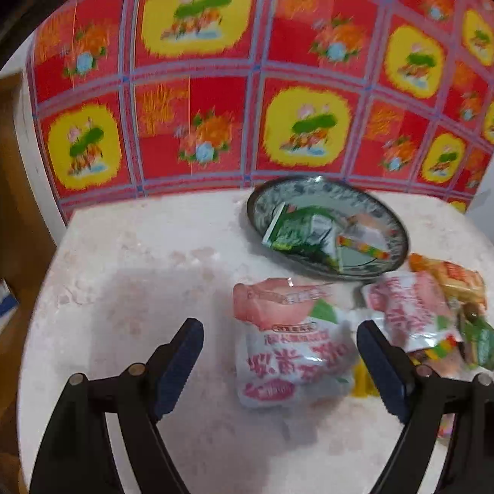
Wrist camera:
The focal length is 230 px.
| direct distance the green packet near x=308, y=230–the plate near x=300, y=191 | 12.5 cm |
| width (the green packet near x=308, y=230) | 5.7 cm |
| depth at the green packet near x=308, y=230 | 17.8 cm |
